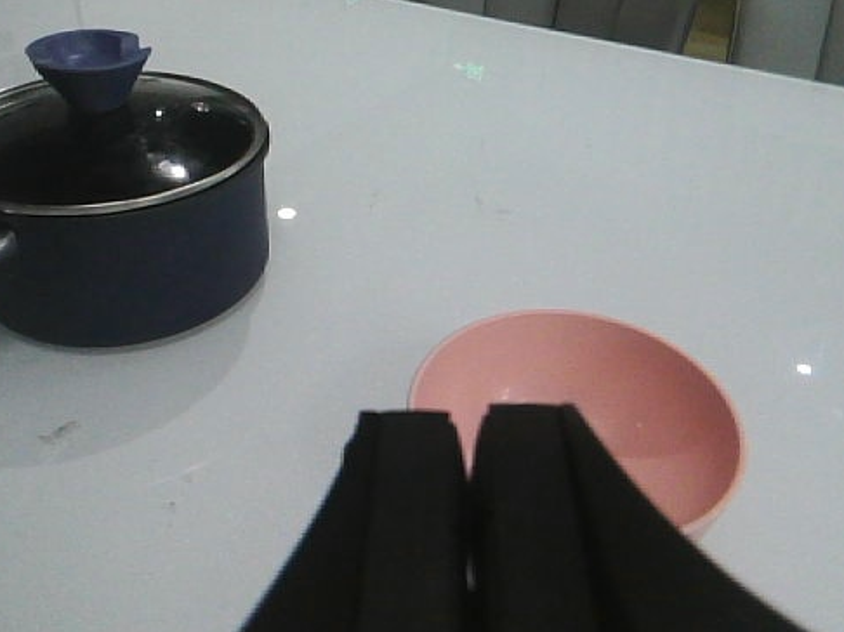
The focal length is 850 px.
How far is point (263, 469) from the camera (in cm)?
39.0
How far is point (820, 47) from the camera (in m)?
1.215
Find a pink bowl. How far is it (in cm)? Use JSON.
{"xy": [648, 400], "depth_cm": 39.6}
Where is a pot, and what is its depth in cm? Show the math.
Position in the image: (112, 226)
Endpoints: (83, 110), (83, 344)
Size in the image = 344 − 110 = 234 px
Real size ≈ 12.3 cm
Distance = focal length × real size / size in the image = 850 × 12.3 / 234 = 44.7 cm
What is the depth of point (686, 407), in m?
0.379
